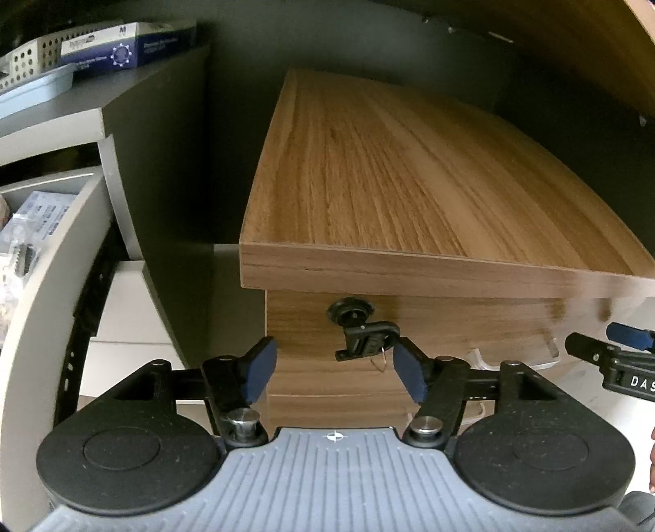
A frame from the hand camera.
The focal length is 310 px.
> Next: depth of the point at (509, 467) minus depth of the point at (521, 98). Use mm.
about -537 millimetres
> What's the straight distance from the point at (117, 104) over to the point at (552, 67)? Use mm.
about 789 millimetres
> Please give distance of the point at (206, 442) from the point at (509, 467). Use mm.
about 62 millimetres
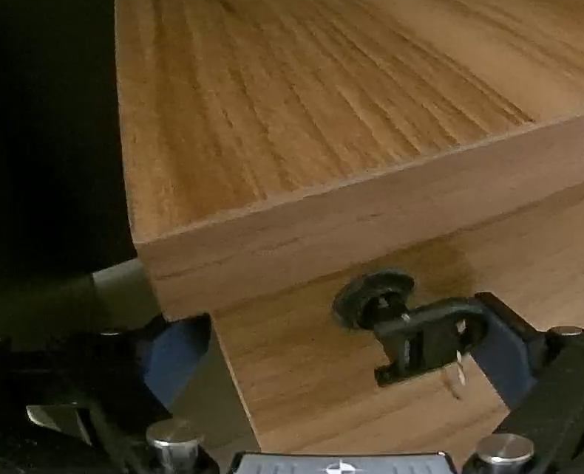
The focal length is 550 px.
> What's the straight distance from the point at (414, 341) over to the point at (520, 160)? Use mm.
about 50 millimetres
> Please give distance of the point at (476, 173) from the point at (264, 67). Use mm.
about 68 millimetres
